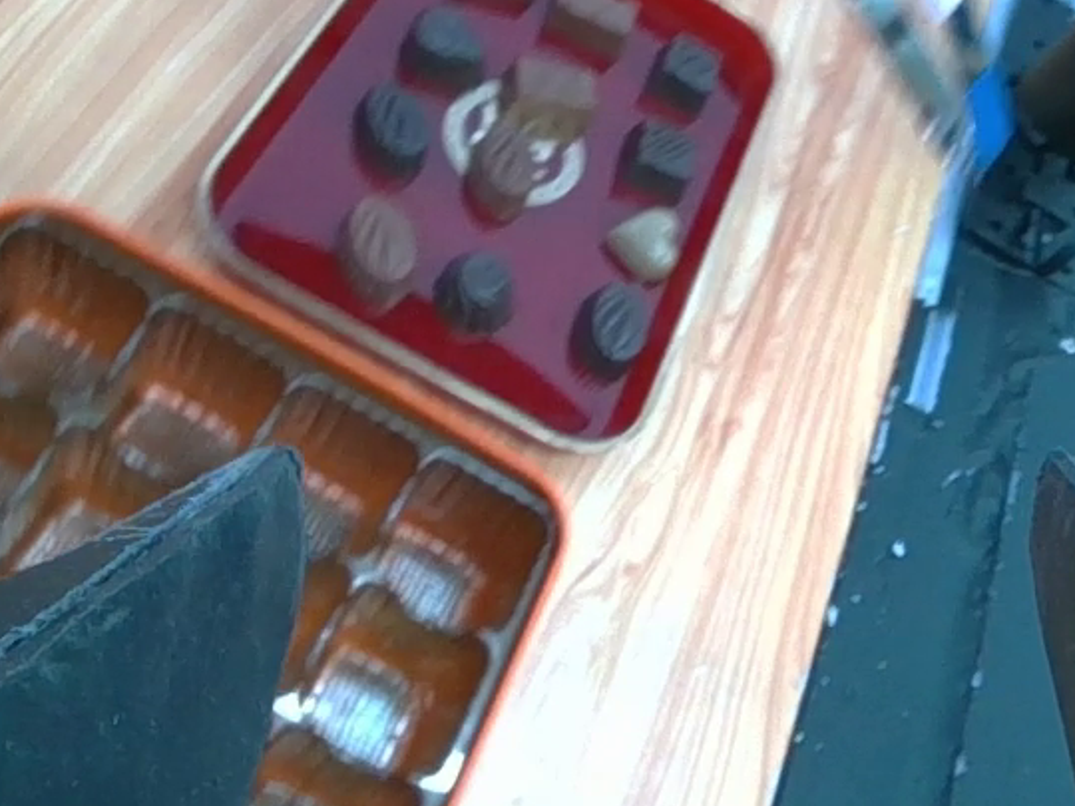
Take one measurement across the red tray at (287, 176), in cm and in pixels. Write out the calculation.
Physical size ≈ 16.7 cm
Edges: (317, 36), (698, 269)
Size in pixels = sqrt((698 - 317)^2 + (269 - 36)^2) = 447 px
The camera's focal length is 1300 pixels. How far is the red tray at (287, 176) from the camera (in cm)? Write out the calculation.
Depth = focal length * physical size / size in pixels = 1300 * 16.7 / 447 = 48.6 cm
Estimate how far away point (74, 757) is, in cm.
9.1
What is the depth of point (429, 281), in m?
0.457
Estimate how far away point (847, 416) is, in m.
0.516
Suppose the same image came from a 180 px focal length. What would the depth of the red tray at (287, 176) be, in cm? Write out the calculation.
Depth = focal length * physical size / size in pixels = 180 * 16.7 / 447 = 6.7 cm
